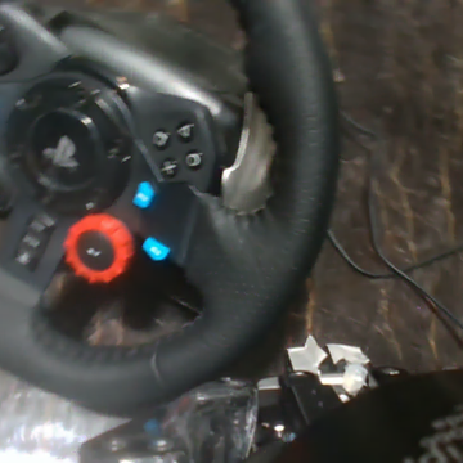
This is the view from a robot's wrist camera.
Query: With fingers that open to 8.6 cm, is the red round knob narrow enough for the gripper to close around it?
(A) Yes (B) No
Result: A
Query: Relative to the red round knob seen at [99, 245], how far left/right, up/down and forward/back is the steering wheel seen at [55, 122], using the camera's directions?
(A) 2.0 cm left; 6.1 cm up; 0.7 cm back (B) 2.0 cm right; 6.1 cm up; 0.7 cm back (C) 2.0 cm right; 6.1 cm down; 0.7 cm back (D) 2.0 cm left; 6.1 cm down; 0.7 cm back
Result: A
